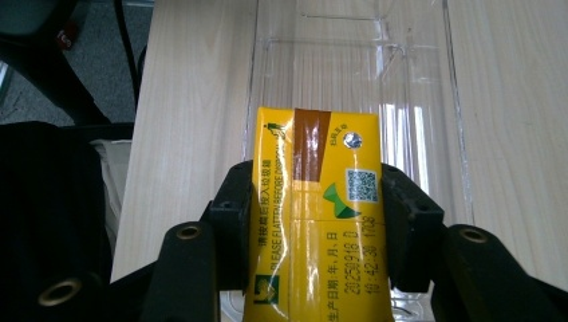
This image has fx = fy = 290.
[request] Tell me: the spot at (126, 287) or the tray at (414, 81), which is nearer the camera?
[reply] The spot at (126, 287) is in front.
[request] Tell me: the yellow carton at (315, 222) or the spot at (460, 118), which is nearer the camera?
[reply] The yellow carton at (315, 222) is in front.
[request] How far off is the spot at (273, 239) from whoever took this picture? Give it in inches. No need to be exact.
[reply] Looks like 3 in.
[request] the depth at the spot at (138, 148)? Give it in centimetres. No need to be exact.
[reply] Looks like 28 cm.
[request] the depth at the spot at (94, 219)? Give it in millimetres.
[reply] It's about 342 mm away.
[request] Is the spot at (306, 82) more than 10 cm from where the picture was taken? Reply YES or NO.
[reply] YES.
